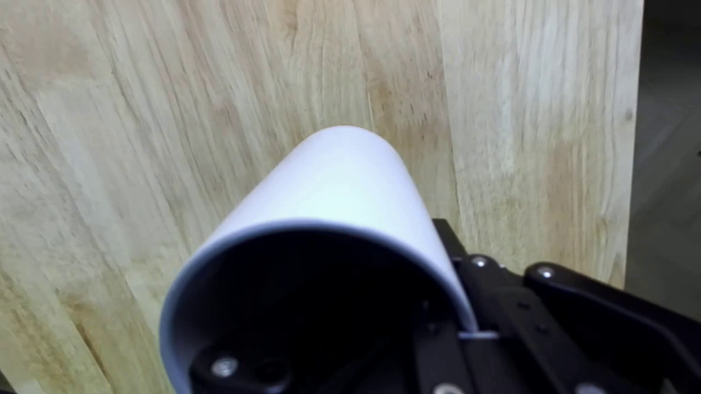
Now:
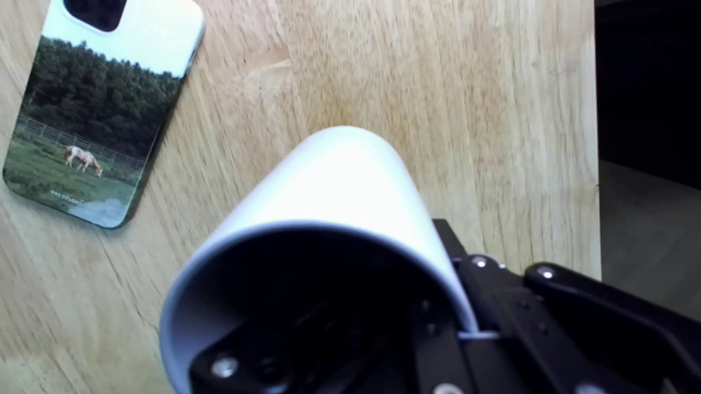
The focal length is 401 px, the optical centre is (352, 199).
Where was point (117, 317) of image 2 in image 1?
out of view
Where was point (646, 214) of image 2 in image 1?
[646, 94]
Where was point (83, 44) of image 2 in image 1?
out of view
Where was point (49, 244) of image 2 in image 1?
out of view
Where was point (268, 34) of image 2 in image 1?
out of view
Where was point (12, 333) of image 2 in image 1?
out of view
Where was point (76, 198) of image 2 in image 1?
out of view
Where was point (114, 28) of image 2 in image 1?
out of view
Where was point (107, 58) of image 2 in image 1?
out of view
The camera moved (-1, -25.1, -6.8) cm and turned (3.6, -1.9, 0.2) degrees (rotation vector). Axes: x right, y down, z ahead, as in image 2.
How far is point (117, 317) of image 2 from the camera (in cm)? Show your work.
In image 1: out of view, so can't triangulate
Depth ≈ 28.9 cm
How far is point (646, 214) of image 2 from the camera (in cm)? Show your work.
In image 1: (646, 94)
Lens distortion: small
Without the rotation = (646, 94) rotated by (-3.6, 1.9, -0.2) degrees = (662, 117)
Parallax in y = 117 - 214 = -97 px
Pixels from centre = 117 - 199 = -82 px
Depth = (focal length * move down - pixels from centre * move ahead) / parallax = (401 * (-25.1) - (-82) * (-6.8)) / (-97) = (-10065.1 - 557.6) / (-97) = -10622.7 / (-97) = 109.5 cm
